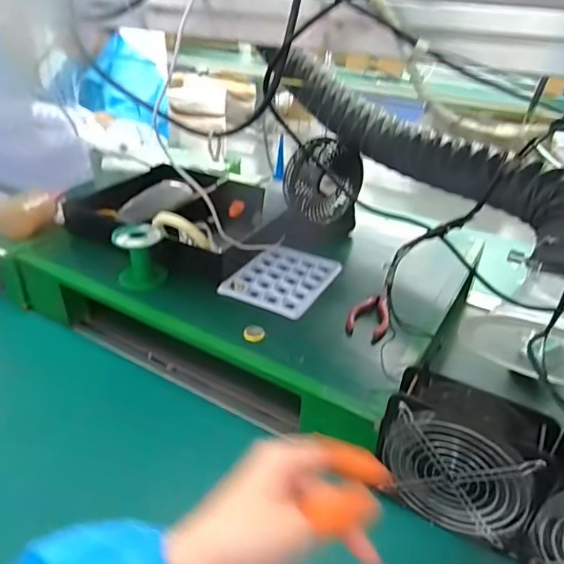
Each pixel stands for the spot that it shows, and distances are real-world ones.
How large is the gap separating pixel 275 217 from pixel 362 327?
27.4 cm

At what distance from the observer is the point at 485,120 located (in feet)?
1.17

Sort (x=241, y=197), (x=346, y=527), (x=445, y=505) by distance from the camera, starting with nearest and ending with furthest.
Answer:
(x=346, y=527), (x=445, y=505), (x=241, y=197)

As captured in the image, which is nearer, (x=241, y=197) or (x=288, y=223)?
(x=288, y=223)

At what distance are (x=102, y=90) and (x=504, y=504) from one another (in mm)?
1557

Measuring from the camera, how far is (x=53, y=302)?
73.6cm

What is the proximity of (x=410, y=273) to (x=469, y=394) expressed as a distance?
316 mm

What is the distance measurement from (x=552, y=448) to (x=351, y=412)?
0.606 feet

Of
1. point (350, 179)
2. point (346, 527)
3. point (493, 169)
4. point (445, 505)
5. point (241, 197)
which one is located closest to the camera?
point (346, 527)

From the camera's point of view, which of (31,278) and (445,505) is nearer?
(445,505)

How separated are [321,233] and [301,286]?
0.16m

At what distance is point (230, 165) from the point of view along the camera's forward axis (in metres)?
1.16

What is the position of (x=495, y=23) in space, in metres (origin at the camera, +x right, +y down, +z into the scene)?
(0.156, -0.188, 0.351)

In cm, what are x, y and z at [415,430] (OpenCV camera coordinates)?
(12.6, 14.0, 45.7)

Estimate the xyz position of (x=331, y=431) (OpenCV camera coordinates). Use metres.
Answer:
(0.053, 0.160, 0.515)

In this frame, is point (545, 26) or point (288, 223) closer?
point (545, 26)

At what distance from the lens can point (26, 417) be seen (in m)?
0.79

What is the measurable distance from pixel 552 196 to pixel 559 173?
0.04 meters

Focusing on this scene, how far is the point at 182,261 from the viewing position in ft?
2.23

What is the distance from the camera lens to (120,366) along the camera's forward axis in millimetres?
857

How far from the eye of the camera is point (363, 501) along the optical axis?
31.3cm

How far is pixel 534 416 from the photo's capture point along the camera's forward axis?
1.461 ft

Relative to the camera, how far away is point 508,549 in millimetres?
464
